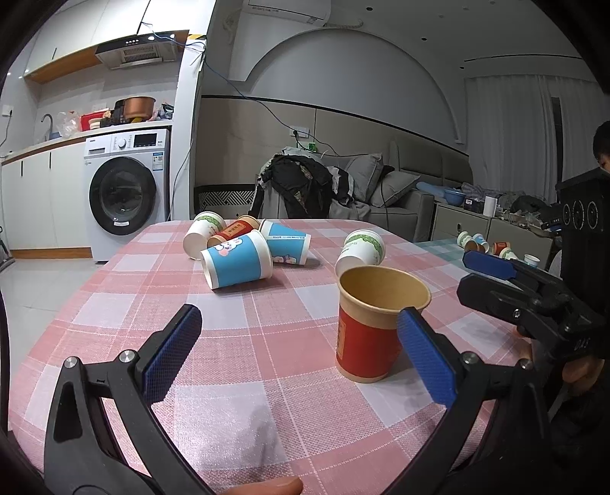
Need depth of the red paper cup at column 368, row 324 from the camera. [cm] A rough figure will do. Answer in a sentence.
The estimated depth of the red paper cup at column 368, row 324 from the camera is 15 centimeters.
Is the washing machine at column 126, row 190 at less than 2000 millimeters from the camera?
Yes.
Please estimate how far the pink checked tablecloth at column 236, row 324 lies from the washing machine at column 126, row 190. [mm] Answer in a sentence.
The pink checked tablecloth at column 236, row 324 and the washing machine at column 126, row 190 are 1693 millimeters apart.
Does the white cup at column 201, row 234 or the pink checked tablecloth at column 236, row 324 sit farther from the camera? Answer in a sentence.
Depth comparison of the white cup at column 201, row 234 and the pink checked tablecloth at column 236, row 324: the farther is the white cup.
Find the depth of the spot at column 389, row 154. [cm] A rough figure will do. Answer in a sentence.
Looking through the camera, the spot at column 389, row 154 is about 241 centimeters away.
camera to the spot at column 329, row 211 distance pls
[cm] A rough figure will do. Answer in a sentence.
The spot at column 329, row 211 lies at roughly 158 centimeters from the camera.
